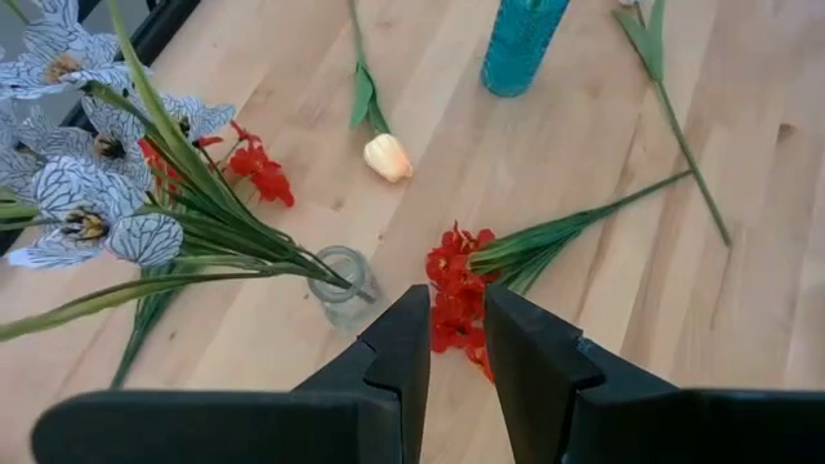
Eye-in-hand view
- Locate the broad green leaf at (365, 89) relative to the gripper fingertips. Express the answer as x, y, z in m on the camera axes x right, y down, z forward.
= [-0.061, -0.166, 0.309]
- Taking the point where the gripper's fingers meet when closed as the origin, give the x, y, z location of the blue vase in m along the camera axes, x right, y down, z forward.
= [0.086, -0.191, 0.243]
